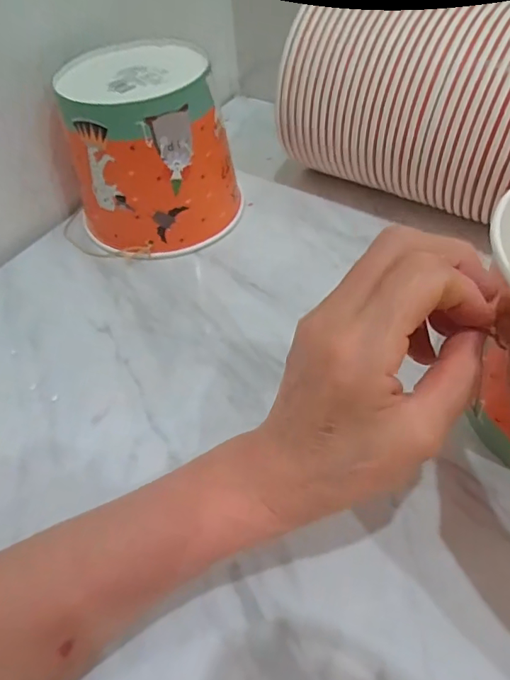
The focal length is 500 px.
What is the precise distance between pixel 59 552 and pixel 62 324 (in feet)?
0.749

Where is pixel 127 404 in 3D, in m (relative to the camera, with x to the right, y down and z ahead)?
(-0.093, 0.047, 0.365)

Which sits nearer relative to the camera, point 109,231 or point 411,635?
point 411,635

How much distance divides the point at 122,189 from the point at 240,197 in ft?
0.423

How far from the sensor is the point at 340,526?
0.988 ft

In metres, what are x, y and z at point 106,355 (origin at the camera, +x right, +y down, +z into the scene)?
(-0.116, 0.012, 0.394)

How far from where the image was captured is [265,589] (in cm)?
27.9

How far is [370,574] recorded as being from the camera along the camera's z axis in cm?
28.2

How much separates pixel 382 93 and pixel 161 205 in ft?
0.758

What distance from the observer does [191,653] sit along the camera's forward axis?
0.265 meters

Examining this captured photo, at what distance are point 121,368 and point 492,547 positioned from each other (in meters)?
0.277

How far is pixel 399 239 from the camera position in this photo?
0.207 m

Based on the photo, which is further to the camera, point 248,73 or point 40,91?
point 248,73

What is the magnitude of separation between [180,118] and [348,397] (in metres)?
0.299

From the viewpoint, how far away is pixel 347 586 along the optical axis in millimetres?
278

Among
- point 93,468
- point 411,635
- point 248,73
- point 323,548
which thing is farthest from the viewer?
point 248,73

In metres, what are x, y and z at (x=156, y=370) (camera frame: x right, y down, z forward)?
(-0.074, 0.023, 0.380)

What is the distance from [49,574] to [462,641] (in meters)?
0.206

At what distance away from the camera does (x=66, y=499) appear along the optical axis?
322 mm

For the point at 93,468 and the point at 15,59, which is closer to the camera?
the point at 93,468

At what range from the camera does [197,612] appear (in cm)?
27.7

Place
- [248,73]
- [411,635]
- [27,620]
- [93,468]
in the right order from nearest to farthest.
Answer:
[27,620], [411,635], [93,468], [248,73]

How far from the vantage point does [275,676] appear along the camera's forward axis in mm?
255
